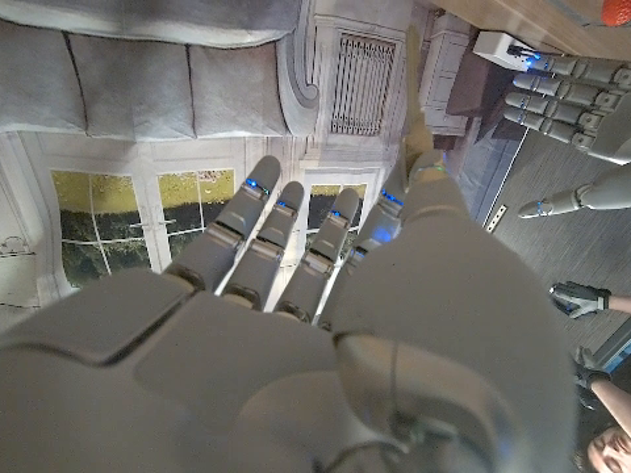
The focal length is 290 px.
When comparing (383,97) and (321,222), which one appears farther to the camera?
(321,222)

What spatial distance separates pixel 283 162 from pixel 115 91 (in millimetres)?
325

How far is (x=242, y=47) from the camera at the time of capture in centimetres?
56.0

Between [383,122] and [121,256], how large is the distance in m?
0.66

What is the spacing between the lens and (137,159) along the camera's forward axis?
573 millimetres

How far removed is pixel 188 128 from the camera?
1.918ft

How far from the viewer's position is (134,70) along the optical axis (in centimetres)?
52.7

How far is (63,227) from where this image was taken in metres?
0.61

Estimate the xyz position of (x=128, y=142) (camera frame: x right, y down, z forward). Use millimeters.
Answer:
(-336, -156, 560)

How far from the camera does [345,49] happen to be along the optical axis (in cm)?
63.5

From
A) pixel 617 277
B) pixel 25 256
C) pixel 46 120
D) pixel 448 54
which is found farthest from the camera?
pixel 617 277

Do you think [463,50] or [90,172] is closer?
[90,172]

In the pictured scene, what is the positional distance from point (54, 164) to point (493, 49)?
3.190ft

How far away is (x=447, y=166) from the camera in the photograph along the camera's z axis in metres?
0.91

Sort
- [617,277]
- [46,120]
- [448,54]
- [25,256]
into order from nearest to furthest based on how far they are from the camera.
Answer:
1. [46,120]
2. [25,256]
3. [448,54]
4. [617,277]

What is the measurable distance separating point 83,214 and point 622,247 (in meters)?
2.66

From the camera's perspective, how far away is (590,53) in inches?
23.39

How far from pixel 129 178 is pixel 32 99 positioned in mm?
175

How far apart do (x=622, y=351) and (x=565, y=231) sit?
81.6 cm

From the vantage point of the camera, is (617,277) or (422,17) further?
(617,277)

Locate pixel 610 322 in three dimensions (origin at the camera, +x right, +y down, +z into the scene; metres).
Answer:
(1.984, 0.534, 1.811)

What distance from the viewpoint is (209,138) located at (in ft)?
2.02

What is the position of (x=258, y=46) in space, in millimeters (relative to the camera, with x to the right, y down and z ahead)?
(-106, -332, 574)
